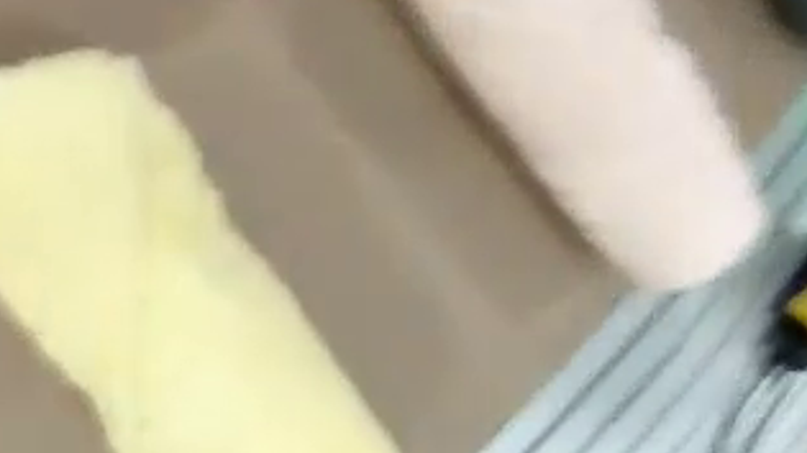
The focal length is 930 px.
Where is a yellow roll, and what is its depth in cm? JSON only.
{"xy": [49, 170], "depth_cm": 25.3}
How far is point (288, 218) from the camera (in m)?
0.354
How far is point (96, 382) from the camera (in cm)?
27.0
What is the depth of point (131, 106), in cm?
26.7
